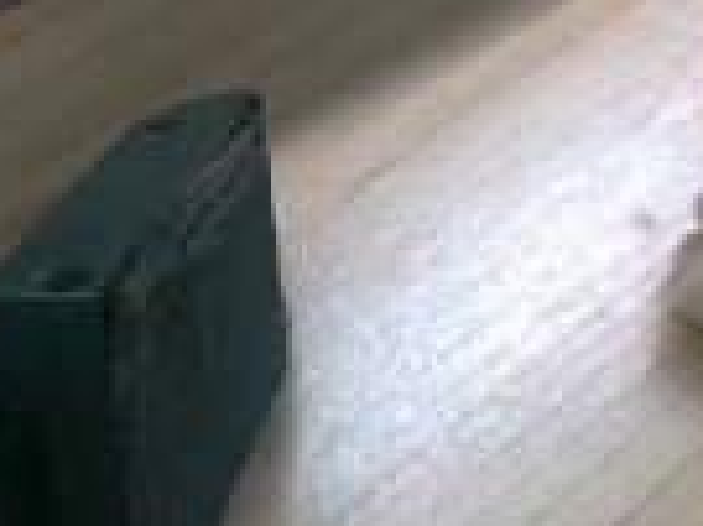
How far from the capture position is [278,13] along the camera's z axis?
130 millimetres

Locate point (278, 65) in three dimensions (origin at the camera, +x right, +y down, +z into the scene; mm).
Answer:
(-8, -22, 127)

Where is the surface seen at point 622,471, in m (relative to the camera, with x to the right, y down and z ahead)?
(0.026, 0.020, 0.106)

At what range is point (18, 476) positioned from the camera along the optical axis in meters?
0.073

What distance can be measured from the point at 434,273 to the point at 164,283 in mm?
44

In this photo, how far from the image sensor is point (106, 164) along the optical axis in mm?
87

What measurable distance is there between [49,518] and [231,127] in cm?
3.3

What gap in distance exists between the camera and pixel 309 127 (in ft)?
0.405

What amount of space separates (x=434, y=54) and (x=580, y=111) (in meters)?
0.018

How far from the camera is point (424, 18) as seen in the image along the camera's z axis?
0.422 ft

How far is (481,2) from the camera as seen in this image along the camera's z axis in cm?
12.9

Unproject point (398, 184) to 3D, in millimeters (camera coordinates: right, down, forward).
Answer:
(5, -8, 120)

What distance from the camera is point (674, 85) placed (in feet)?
0.406

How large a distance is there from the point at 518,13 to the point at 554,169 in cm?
2.1

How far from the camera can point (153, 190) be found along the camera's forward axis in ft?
0.268

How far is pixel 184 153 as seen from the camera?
0.087 metres

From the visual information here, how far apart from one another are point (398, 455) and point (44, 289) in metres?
0.047
